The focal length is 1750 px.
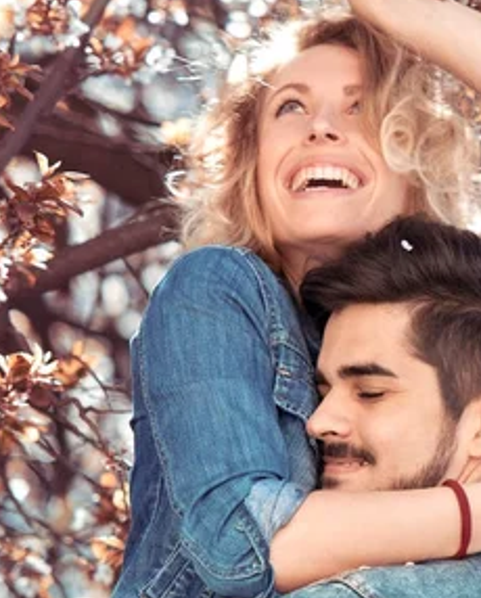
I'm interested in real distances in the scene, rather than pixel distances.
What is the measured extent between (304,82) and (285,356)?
0.56 metres

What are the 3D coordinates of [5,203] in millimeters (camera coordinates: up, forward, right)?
(149, 2751, -368)

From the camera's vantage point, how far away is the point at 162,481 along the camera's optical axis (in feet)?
7.18

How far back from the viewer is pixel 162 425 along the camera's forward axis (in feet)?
6.83

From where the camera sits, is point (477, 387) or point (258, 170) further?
point (258, 170)

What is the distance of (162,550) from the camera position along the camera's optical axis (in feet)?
6.98

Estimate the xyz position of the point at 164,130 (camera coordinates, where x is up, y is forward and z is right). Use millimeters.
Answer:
(320, 3349, -145)

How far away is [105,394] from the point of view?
342 centimetres

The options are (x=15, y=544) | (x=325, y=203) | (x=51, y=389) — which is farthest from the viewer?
(x=15, y=544)

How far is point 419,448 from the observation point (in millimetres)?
1969

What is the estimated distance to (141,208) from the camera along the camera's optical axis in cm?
372

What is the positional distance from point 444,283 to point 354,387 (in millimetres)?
159

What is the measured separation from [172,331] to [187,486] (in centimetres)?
21

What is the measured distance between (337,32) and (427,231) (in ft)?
2.20

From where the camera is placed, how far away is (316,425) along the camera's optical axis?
204cm

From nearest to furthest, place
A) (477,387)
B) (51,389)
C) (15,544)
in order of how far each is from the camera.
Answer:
(477,387)
(51,389)
(15,544)

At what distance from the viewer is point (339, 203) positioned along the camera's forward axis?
2.42 m

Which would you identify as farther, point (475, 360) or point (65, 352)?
point (65, 352)

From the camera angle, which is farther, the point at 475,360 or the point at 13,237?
the point at 13,237

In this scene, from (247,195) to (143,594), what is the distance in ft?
2.29

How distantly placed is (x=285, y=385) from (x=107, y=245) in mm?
1351

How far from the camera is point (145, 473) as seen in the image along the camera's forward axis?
2.23m

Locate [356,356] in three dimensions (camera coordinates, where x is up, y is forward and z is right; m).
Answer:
(-0.07, 2.04, 0.14)
